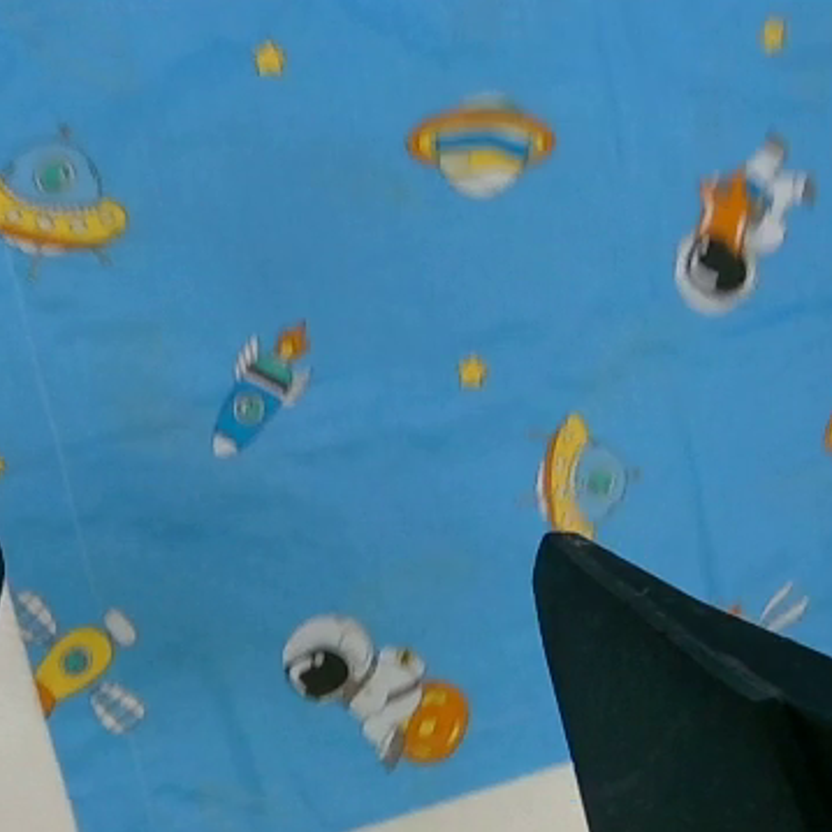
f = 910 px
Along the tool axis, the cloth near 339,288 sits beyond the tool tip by 18 cm.
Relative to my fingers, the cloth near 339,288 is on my right.
